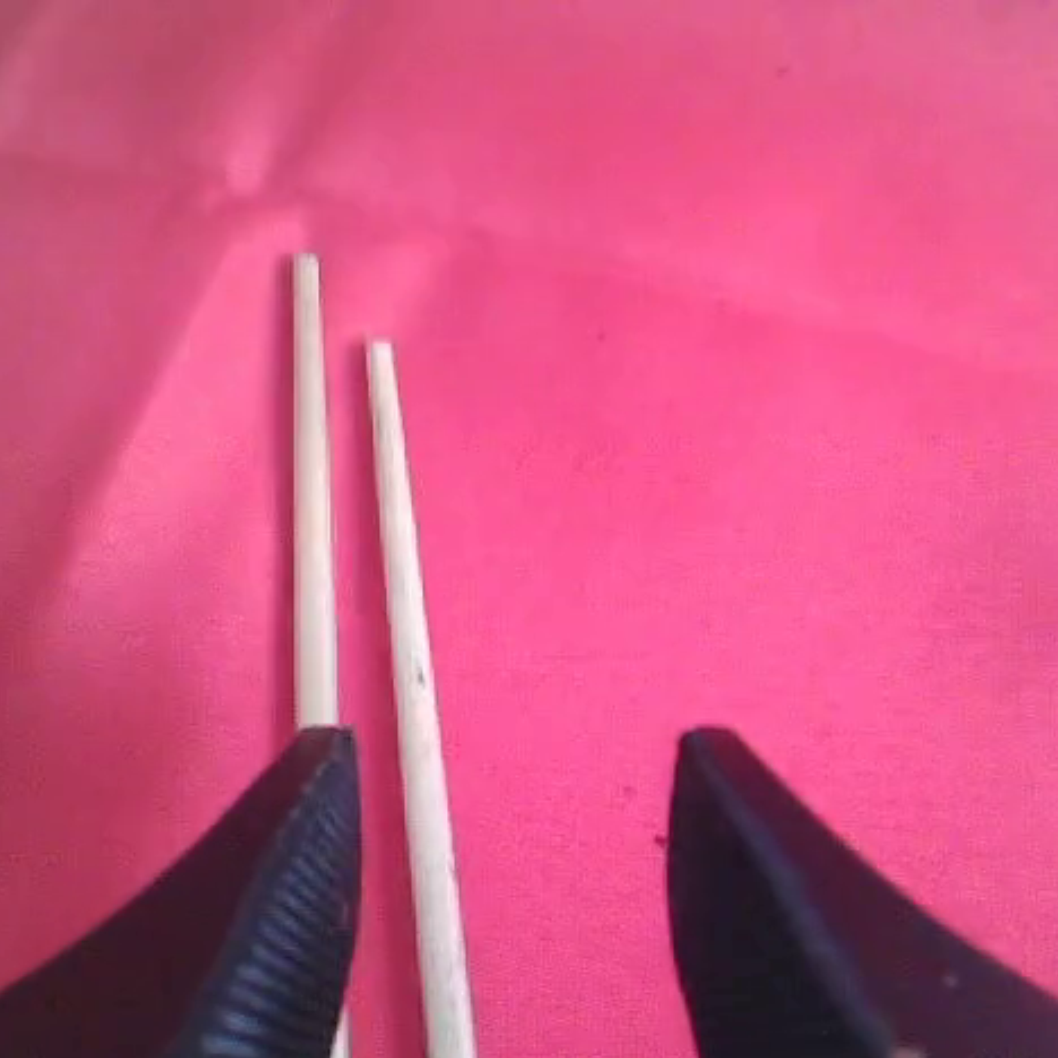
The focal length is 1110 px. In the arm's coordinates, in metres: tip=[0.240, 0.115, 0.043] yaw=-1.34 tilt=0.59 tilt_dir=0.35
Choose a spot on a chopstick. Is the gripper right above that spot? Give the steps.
Chopstick: pixel (421, 767)
Where the gripper would land: (540, 796)
Gap right in the image ~ -0.018 m
Gap up in the image ~ 0.004 m
Image right, in the arm's axes = (cos(yaw), sin(yaw)) = (cos(-1.34), sin(-1.34)) = (0.229, -0.973)
Image up, in the arm's axes = (-sin(yaw), cos(yaw)) = (0.973, 0.229)
Move = gap right * image right + gap up * image up = -0.018 * (0.229, -0.973) + 0.004 * (0.973, 0.229) = (0.000, 0.018) m
Goal = tip + move = (0.240, 0.115) + (0.000, 0.018) = (0.240, 0.133) m
Length of the move = sqrt(0.000**2 + 0.018**2) = 0.018 m
Lined up (within 0.02 m)? 0.018 < 0.02, so yes
